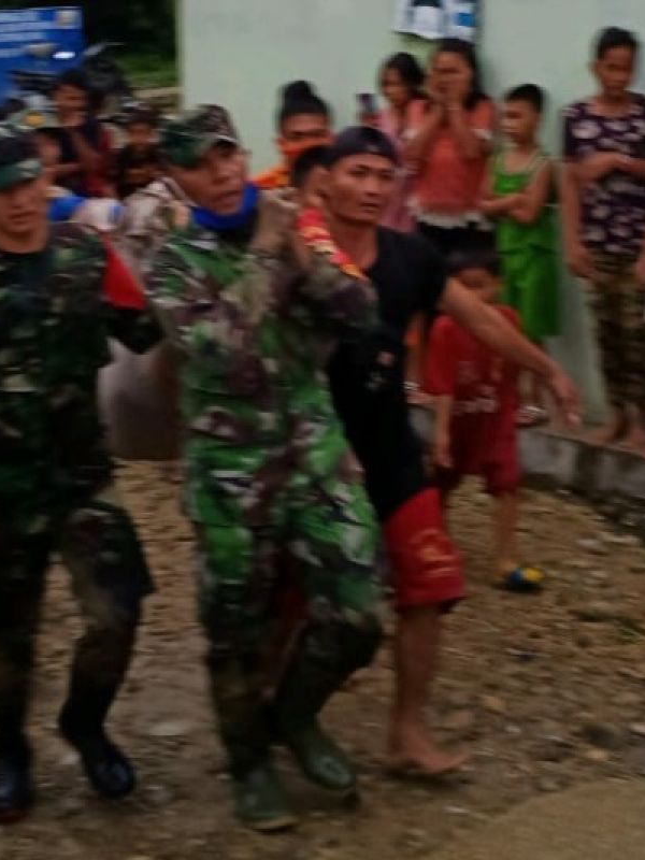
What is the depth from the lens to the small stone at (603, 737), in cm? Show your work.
Edges: (581, 732), (626, 740)
True span across the line of sight ≈ 13.7 cm
Apparent span = √((626 − 581)² + (740 − 732)²) = 46 px
Focal length ≈ 1910 px
Depth = focal length × true span / apparent span = 1910 × 13.7 / 46 = 568.8 cm
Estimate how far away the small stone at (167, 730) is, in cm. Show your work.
Edges: (148, 729), (191, 728)
True span across the line of sight ≈ 13.2 cm
Apparent span = √((191 − 148)² + (729 − 728)²) = 43 px
Depth = focal length × true span / apparent span = 1910 × 13.2 / 43 = 586.3 cm
